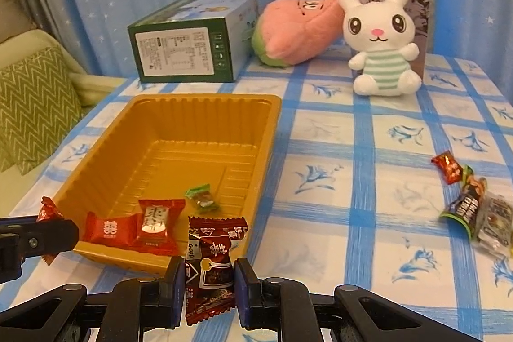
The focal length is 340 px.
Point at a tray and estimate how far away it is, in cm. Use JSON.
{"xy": [165, 144], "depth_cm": 48.4}
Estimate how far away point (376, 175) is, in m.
0.37
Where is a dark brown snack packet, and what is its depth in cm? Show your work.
Position in the image: (213, 238)
Opposite edges: (210, 317), (218, 219)
Apparent size = √((218 - 210)² + (317 - 219)²) = 98 px
True size ≈ 4.1 cm
Distance = focal length · true size / apparent size = 340 · 4.1 / 98 = 14.2 cm
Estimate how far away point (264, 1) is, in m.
0.82
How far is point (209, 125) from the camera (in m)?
0.46
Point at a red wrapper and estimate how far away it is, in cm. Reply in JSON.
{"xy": [445, 161], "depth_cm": 34.5}
